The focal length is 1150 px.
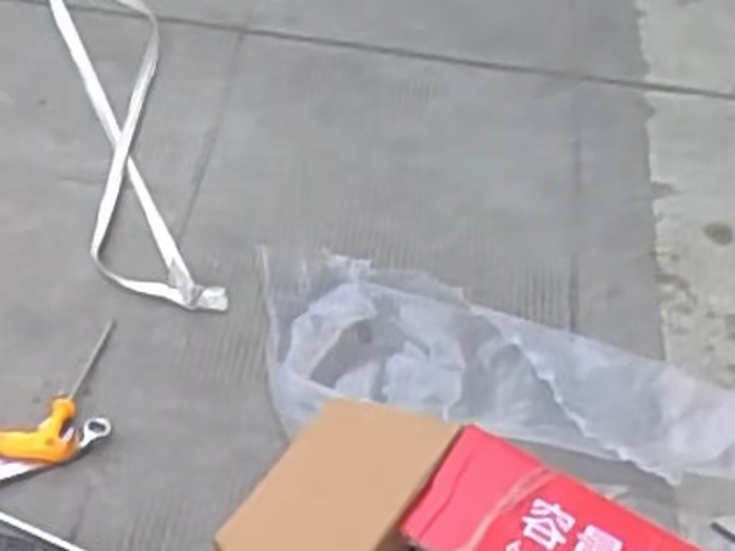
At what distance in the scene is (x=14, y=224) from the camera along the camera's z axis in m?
1.193

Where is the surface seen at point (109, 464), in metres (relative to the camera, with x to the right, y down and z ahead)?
(-0.220, 0.161, 0.968)

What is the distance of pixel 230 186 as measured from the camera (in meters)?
1.238

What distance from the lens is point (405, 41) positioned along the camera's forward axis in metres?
1.511

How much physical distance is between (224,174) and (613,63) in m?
0.561

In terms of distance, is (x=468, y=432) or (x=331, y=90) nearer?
(x=468, y=432)

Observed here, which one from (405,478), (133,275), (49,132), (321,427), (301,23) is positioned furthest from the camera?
(301,23)

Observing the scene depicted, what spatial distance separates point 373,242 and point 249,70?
1.129ft

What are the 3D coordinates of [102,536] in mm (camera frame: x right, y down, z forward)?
(-215, 212, 918)

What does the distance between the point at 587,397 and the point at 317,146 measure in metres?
0.428

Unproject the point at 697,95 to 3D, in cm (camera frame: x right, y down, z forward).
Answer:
(41.7, -22.7, 148.3)

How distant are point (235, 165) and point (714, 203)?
53.7 cm

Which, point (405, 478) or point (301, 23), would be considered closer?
point (405, 478)

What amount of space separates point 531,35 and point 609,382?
0.624m

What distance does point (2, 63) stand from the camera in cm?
138.3

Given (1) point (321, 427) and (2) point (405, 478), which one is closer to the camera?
(2) point (405, 478)

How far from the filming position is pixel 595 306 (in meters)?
1.160

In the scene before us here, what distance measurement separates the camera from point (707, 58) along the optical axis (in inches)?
60.46

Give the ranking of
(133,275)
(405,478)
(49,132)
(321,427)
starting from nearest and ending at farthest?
(405,478) → (321,427) → (133,275) → (49,132)

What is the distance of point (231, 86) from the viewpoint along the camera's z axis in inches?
54.75

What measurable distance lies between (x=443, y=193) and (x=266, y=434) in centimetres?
38.6

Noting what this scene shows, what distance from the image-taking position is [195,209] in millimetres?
1233

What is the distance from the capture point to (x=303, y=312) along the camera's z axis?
1.112 meters
